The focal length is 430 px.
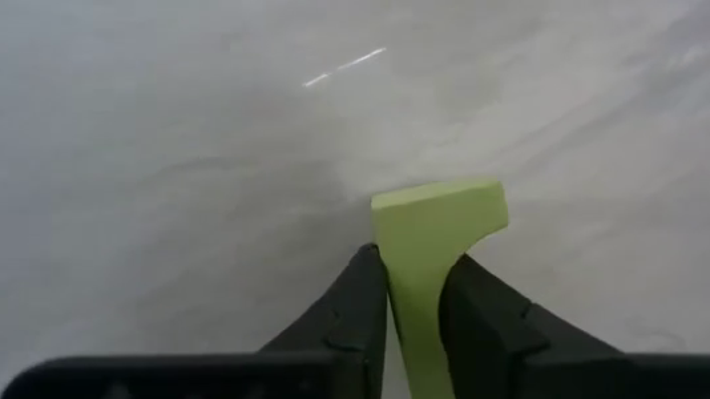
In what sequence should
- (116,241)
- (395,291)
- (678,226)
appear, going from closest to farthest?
(395,291), (116,241), (678,226)

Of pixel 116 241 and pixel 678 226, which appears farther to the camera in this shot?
pixel 678 226

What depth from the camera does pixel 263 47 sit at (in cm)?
11.7

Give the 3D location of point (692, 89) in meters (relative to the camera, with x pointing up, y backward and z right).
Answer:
(0.038, -0.144, 0.118)

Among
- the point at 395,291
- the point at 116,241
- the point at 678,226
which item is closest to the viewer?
the point at 395,291

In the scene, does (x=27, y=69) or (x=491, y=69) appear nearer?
(x=27, y=69)

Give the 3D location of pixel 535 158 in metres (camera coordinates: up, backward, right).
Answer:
(0.013, -0.132, 0.056)

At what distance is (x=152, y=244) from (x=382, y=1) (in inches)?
3.62

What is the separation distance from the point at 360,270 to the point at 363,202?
3.5 centimetres

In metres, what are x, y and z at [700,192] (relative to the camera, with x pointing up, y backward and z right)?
(0.003, -0.144, 0.120)

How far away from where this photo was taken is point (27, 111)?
10.7 centimetres

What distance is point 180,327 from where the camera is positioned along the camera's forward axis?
11.3cm

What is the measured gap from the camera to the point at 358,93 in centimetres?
12.2

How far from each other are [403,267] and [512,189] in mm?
59

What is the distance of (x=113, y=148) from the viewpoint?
0.362 feet

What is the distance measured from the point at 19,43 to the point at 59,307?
0.065 metres

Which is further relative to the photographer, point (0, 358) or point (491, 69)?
point (491, 69)

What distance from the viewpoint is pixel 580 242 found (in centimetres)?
13.5

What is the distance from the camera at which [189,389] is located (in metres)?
0.036

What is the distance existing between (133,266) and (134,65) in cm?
5.1

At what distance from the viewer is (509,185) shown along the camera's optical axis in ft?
0.427

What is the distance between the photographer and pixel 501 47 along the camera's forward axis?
0.430 ft

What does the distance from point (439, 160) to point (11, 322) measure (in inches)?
4.57
